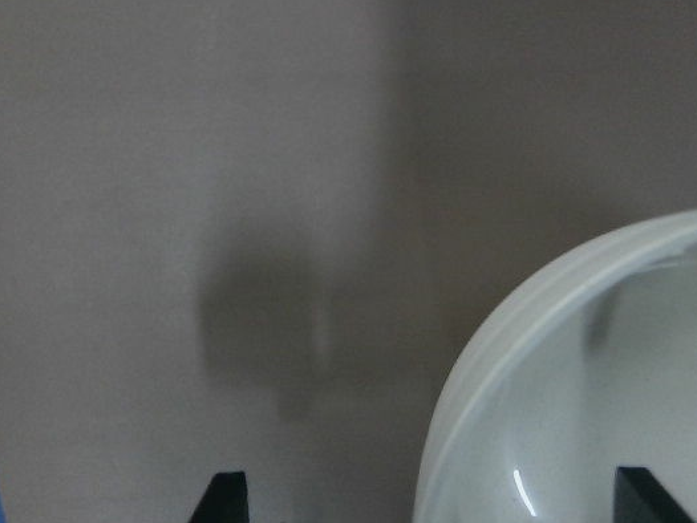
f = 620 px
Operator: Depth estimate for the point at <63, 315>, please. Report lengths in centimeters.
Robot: 18.1cm
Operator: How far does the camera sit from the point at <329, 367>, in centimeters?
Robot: 18.7cm
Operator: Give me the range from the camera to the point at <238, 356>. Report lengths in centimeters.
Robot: 18.6cm
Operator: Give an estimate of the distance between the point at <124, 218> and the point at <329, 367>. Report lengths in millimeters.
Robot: 73mm
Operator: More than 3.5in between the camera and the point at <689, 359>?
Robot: yes
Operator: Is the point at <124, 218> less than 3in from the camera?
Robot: no
